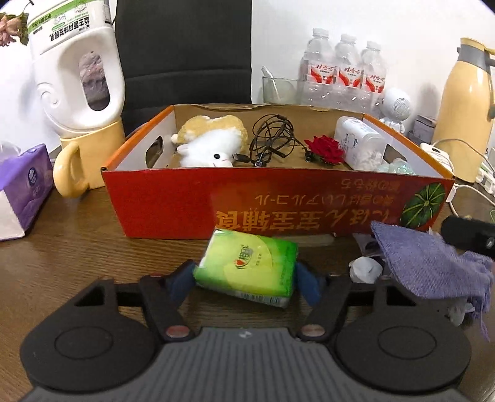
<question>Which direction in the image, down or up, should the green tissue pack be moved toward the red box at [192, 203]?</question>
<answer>Up</answer>
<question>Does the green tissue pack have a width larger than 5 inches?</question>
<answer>No</answer>
